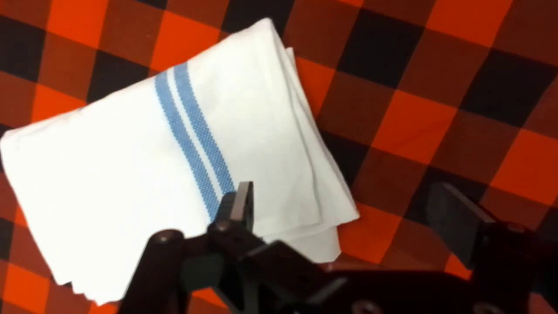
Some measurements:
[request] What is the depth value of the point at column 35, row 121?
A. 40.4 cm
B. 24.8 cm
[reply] B.
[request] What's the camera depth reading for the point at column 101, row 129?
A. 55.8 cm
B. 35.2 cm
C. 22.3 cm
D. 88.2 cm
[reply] C.
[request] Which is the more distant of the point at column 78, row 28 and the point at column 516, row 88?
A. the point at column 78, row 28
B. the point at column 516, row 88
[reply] A.
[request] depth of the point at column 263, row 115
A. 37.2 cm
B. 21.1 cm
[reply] B.
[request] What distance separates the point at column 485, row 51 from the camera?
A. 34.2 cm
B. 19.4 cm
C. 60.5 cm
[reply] B.
